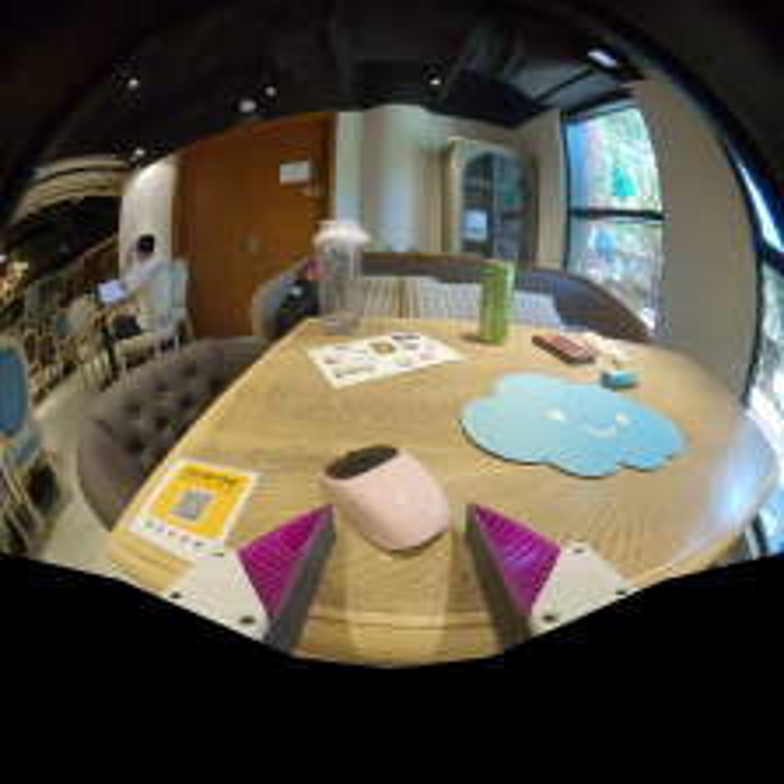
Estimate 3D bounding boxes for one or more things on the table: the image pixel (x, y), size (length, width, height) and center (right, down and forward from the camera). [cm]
pink computer mouse: [383, 491]; [9.0, 5.6, 3.2]; [-0.5, 7.3, 20.4] cm

